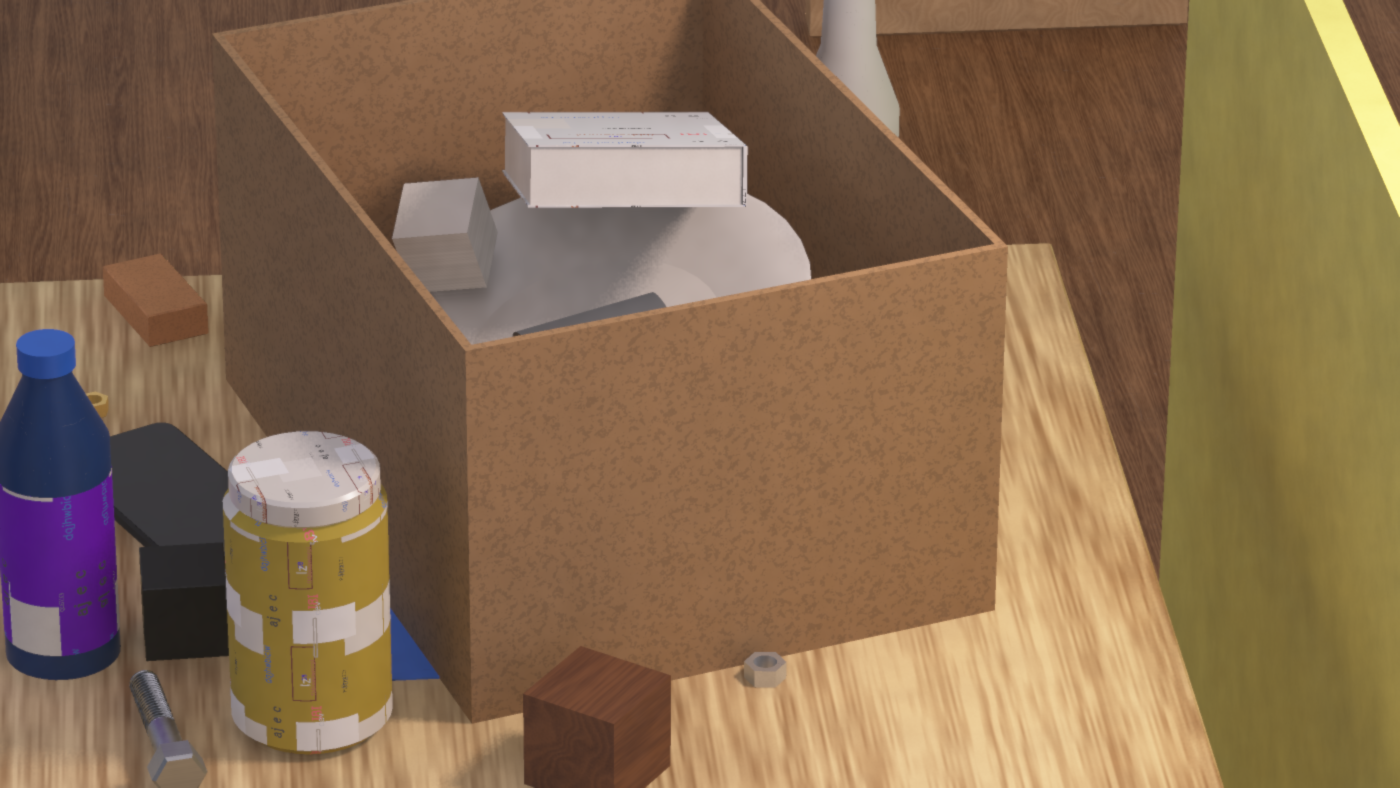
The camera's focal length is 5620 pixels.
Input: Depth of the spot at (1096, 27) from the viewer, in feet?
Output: 18.0 ft.
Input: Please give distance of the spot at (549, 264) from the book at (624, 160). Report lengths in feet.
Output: 0.5 ft.
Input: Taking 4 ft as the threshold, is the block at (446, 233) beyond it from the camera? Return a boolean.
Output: True
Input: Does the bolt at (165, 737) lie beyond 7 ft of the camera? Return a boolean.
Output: True
